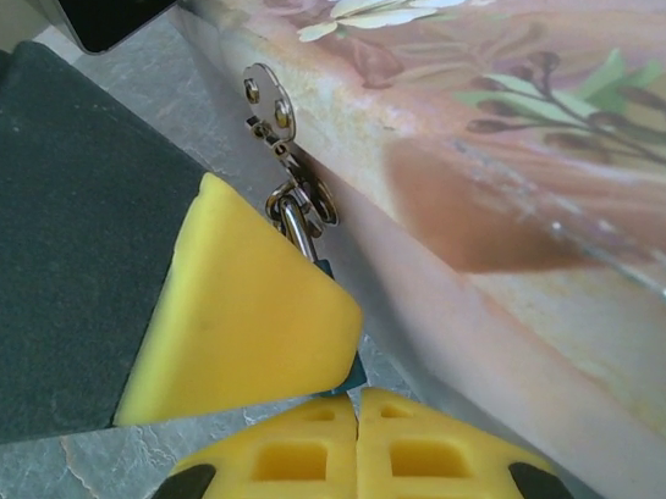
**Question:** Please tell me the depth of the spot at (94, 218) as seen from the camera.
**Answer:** 6.6 cm

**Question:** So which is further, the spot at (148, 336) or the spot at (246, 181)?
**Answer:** The spot at (246, 181)

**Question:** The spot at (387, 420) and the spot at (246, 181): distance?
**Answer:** 25.2 cm

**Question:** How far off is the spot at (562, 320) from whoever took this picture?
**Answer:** 5.2 cm

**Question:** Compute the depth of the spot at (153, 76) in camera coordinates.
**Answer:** 44.6 cm

